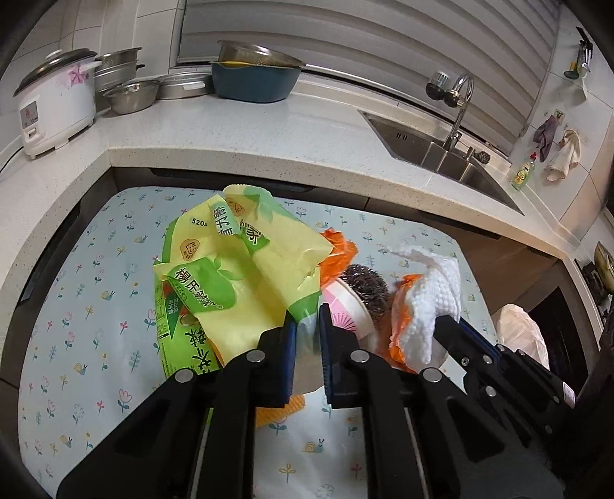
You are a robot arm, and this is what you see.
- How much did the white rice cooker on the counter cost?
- Can't tell from the photo.
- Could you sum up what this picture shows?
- A black robotic gripper is reaching toward a yellow-green bag and other items on a floral-patterned surface in a kitchen with a white counter and a sink.
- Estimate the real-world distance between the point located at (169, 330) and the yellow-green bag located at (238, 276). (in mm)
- Around 113 millimeters
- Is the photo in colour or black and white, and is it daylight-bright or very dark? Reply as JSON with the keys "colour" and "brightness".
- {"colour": "in colour", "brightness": "daylight-bright"}
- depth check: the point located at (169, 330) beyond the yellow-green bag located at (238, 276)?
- Yes
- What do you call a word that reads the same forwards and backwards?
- It is called a palindrome.
